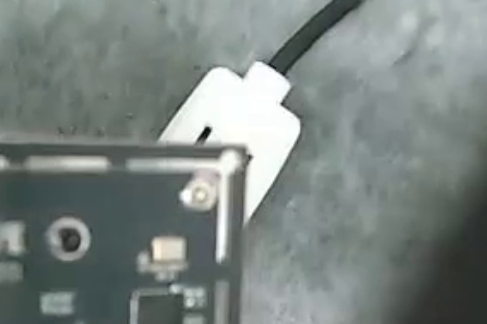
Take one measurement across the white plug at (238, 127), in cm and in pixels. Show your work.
True size ≈ 3.0 cm
Endpoints: (193, 91), (284, 164)
Size in pixels = √((284 - 193)² + (164 - 91)²) = 117 px
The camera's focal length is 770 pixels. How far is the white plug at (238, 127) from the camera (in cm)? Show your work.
Depth = focal length × true size / size in pixels = 770 × 3.0 / 117 = 19.7 cm
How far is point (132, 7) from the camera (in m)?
0.205
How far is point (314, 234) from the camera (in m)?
0.212
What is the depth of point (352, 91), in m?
0.208
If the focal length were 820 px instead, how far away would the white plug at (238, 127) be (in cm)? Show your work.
Depth = focal length × true size / size in pixels = 820 × 3.0 / 117 = 21.0 cm
